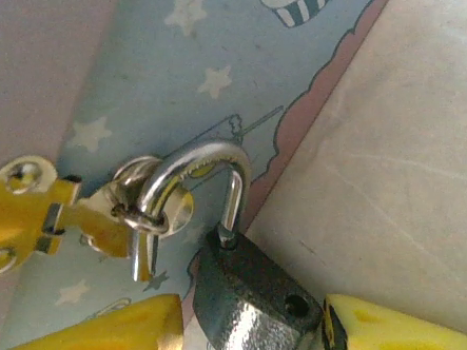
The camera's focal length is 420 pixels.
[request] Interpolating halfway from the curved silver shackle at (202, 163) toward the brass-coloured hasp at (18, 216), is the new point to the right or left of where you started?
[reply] left
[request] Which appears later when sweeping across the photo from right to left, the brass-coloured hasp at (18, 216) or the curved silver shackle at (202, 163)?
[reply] the brass-coloured hasp
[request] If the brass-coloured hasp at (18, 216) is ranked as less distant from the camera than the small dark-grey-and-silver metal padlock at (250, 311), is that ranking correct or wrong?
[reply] correct
